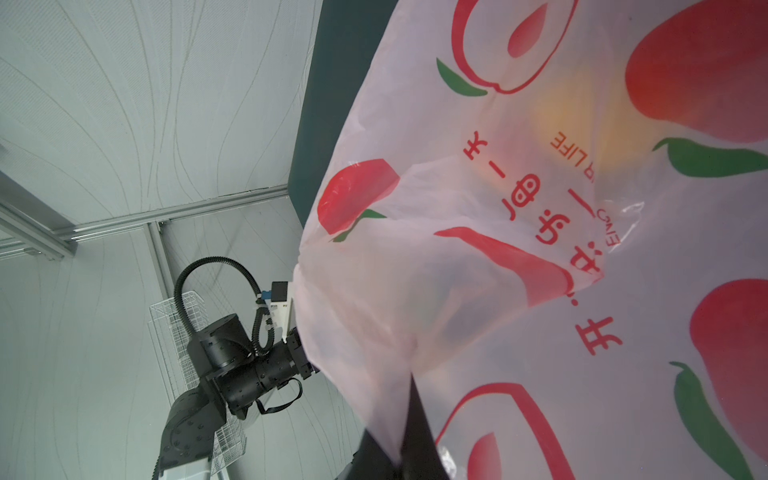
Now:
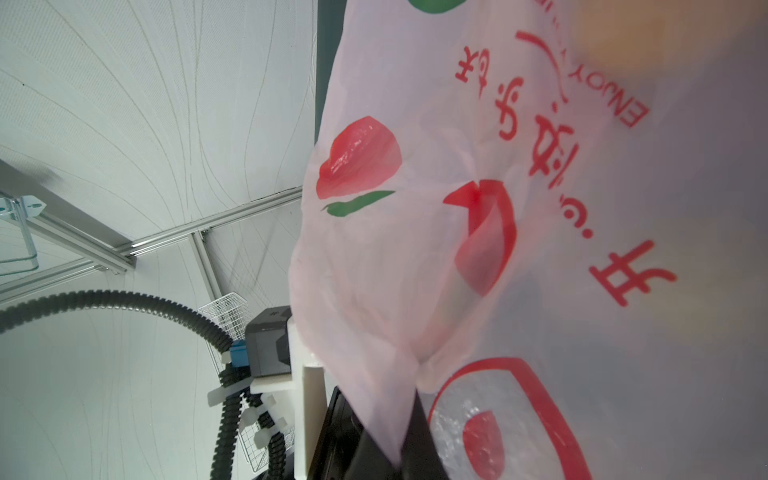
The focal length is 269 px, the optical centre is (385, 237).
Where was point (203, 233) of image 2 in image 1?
[161, 224]
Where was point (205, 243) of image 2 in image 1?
[162, 235]
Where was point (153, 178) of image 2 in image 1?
[115, 161]
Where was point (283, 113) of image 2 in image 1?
[267, 115]
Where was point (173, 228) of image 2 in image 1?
[127, 216]
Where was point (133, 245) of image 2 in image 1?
[76, 229]
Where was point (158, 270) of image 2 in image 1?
[102, 259]
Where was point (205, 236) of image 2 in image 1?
[163, 227]
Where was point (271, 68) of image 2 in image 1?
[262, 72]
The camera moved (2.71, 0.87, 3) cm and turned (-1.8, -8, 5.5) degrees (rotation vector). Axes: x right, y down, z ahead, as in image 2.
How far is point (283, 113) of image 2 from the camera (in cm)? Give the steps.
Match in image 1: (267, 115)
Lens distortion: small, but non-square pixels can throw off triangulation
Depth by eye ≈ 66.2 cm
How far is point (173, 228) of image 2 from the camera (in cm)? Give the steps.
Match in image 1: (127, 216)
Lens distortion: small
With the camera's turn undone = (127, 216) rotated by (1.8, 8, -5.5) degrees = (190, 231)
Parallax in x = 190 - 173 = 17 px
Pixels from centre = 190 - 385 = -195 px
Depth = (focal length * move right - pixels from centre * move ahead) / parallax = (269 * 2.71 - (-195) * 3) / 17 = (728.99 - (-585)) / 17 = 1313.99 / 17 = 77.3 cm
